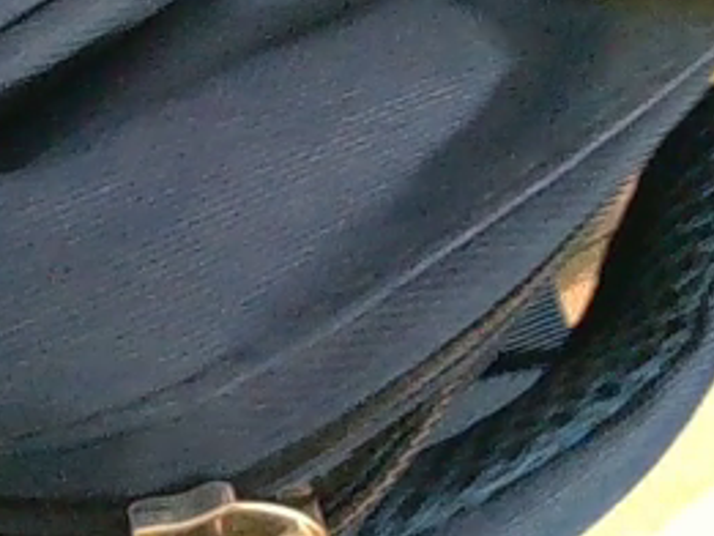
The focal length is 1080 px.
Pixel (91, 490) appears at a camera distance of 8.1 centimeters.
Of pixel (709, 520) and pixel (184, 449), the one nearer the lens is pixel (184, 449).
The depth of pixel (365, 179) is 9.2 centimeters.
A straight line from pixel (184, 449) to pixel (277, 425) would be 0.8 centimeters long.
